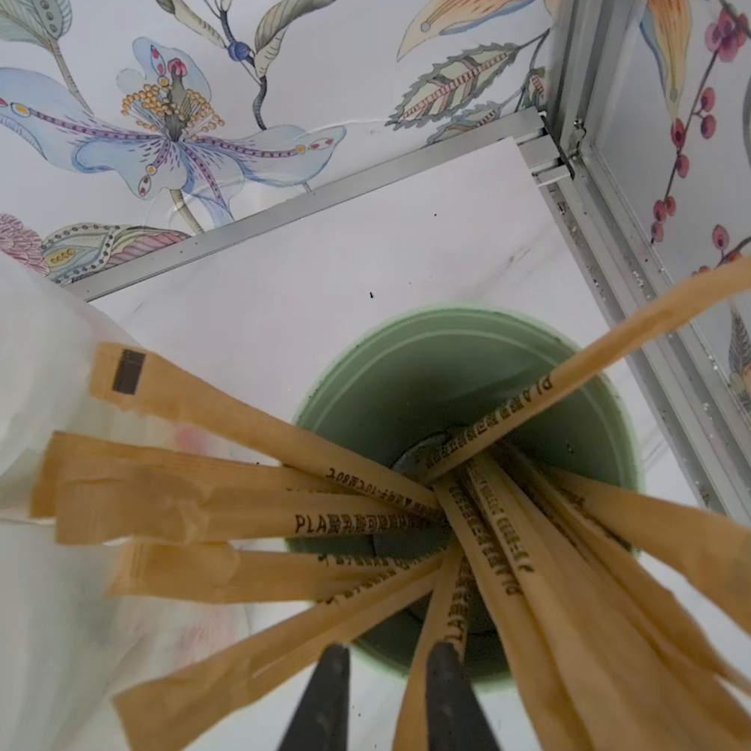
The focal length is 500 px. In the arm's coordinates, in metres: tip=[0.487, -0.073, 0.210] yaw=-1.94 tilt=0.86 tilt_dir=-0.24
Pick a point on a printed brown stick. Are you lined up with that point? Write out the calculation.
Printed brown stick: at (139, 381)
Spot straight below the gripper: (411, 658)
Gap right in the picture: about -0.057 m
Gap up in the picture: about 0.055 m
Picture right, in the arm's axes = (cos(yaw), sin(yaw)) = (cos(-1.94), sin(-1.94)) = (-0.361, -0.933)
Picture up, in the arm's axes = (-sin(yaw), cos(yaw)) = (0.933, -0.361)
Move = gap right * picture right + gap up * picture up = -0.057 * (-0.361, -0.933) + 0.055 * (0.933, -0.361) = (0.072, 0.033) m
New position = tip + move = (0.487, -0.073) + (0.072, 0.033) = (0.559, -0.040) m
Distance to move = sqrt(0.072^2 + 0.033^2) = 0.079 m
Lined up (within 0.02 m)? 0.079 >= 0.02, so no
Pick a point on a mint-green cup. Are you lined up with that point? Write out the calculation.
Mint-green cup: at (433, 369)
Spot straight below the gripper: (411, 658)
Gap right in the picture: about 0.006 m
Gap up in the picture: about 0.091 m
Picture right, in the arm's axes = (cos(yaw), sin(yaw)) = (cos(-1.94), sin(-1.94)) = (-0.361, -0.933)
Picture up, in the arm's axes = (-sin(yaw), cos(yaw)) = (0.933, -0.361)
Move = gap right * picture right + gap up * picture up = 0.006 * (-0.361, -0.933) + 0.091 * (0.933, -0.361) = (0.083, -0.038) m
New position = tip + move = (0.487, -0.073) + (0.083, -0.038) = (0.570, -0.111) m
Distance to move = sqrt(0.083^2 + (-0.038)^2) = 0.091 m
Lined up (within 0.02 m)? 0.091 >= 0.02, so no
